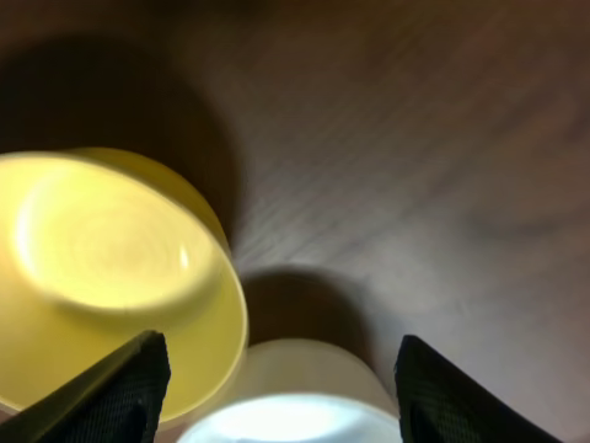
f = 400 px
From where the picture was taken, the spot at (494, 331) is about 21 centimeters away.
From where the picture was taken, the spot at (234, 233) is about 18 centimeters away.
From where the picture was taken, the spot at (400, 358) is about 10 centimeters away.
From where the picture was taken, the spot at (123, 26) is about 14 centimeters away.
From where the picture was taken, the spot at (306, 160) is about 16 centimeters away.
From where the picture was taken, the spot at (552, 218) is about 18 centimeters away.
